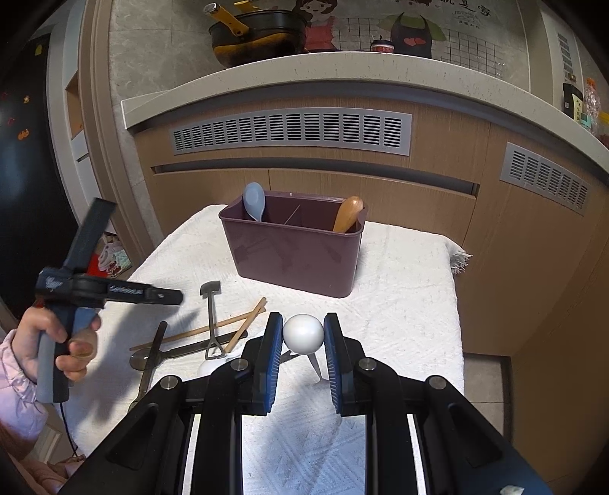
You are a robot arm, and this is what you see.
which is nearer, point (331,258) or point (149,139)

Should be point (331,258).

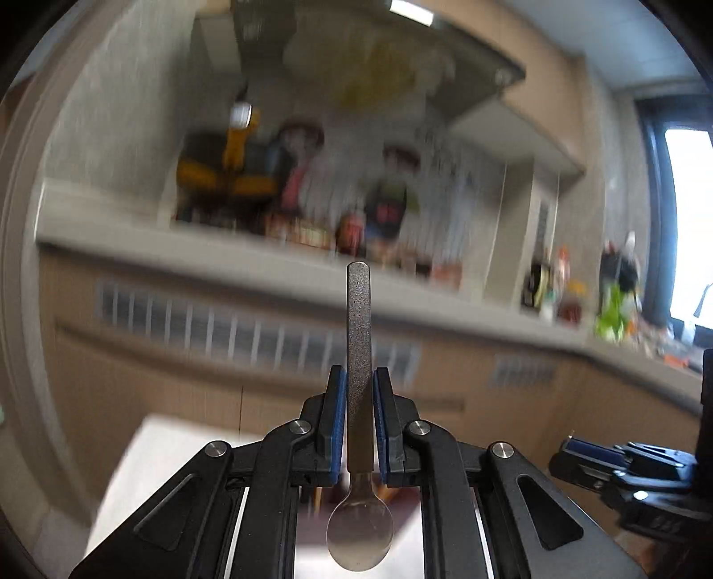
which is nearer, point (384,284) or point (245,170)

Should be point (384,284).

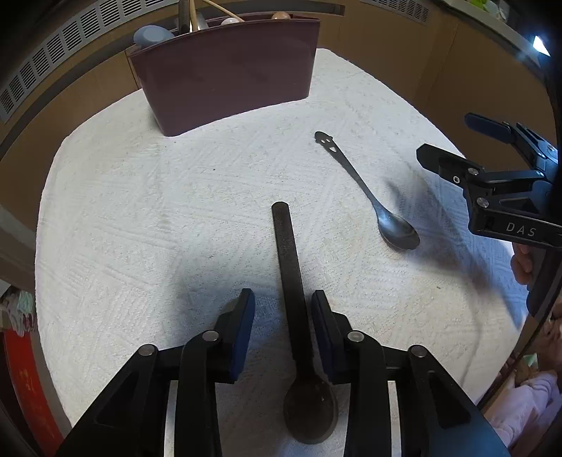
which is nearer, point (132,318) or point (423,134)

Should be point (132,318).

